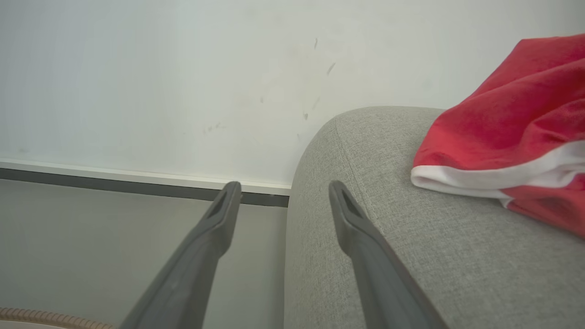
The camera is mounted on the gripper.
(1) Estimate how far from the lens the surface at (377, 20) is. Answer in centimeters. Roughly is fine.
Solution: 34 cm
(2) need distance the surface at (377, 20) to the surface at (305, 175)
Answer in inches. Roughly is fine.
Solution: 11 in
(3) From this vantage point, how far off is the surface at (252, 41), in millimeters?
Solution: 359 mm
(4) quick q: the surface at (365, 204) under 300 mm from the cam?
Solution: Yep
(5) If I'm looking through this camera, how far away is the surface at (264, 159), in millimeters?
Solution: 487 mm
